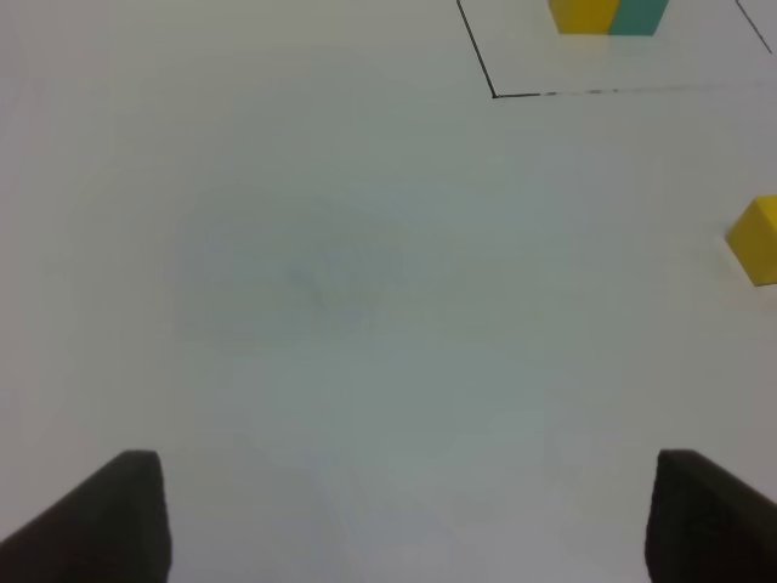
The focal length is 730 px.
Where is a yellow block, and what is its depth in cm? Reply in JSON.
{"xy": [755, 239], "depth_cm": 43.3}
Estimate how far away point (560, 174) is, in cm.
47.6
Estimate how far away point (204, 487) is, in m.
0.34
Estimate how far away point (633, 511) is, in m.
0.36
